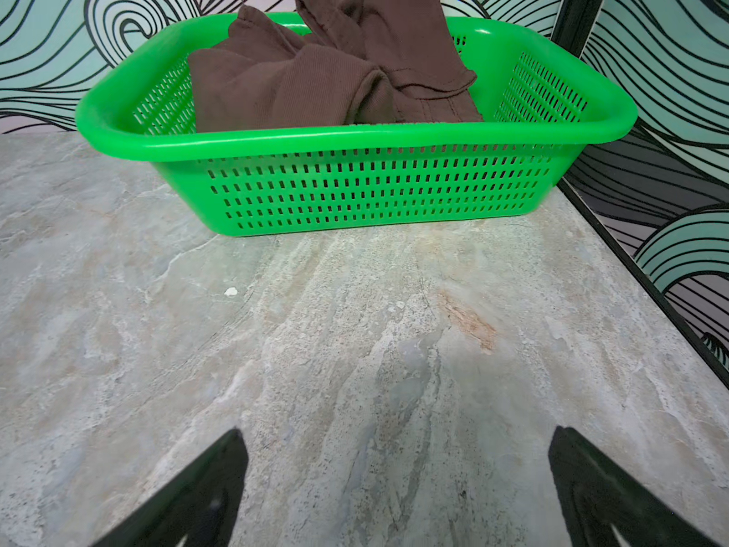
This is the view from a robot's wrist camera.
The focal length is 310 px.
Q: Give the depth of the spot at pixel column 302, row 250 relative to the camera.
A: approximately 25.8 cm
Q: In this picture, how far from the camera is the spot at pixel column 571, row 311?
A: approximately 21.2 cm
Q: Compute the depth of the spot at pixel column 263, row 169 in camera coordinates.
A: approximately 20.5 cm
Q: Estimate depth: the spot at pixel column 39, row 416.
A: approximately 18.6 cm
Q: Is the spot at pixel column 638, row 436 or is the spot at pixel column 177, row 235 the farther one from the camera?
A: the spot at pixel column 177, row 235
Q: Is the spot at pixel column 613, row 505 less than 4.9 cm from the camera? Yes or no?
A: no
